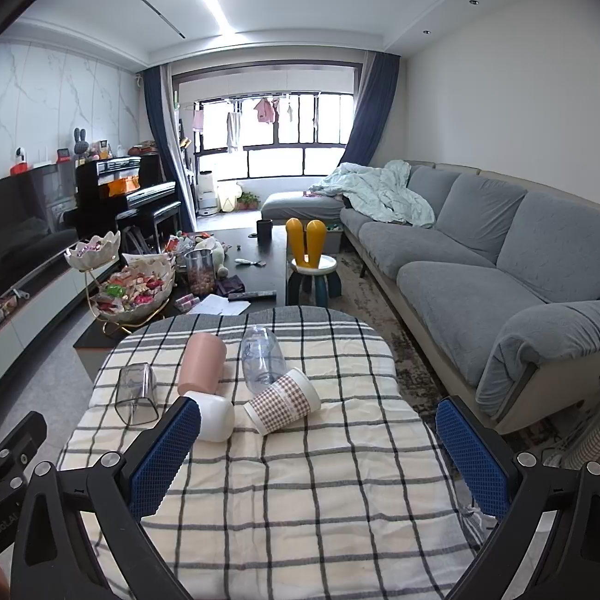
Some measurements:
(1) Considering the location of the cloth seen at (x=291, y=513), what displacement along the camera's left/right, up/down and forward/back would the paper cup seen at (x=286, y=400) need to reach it?
A: 0.011 metres to the right, 0.120 metres down, 0.092 metres back B: 0.011 metres to the right, 0.120 metres up, 0.092 metres back
Solution: A: 0.011 metres to the right, 0.120 metres down, 0.092 metres back
(2) Considering only width, is the paper cup too wide to pass between fingers opened to 0.028 metres?
A: Yes B: No
Solution: A: Yes
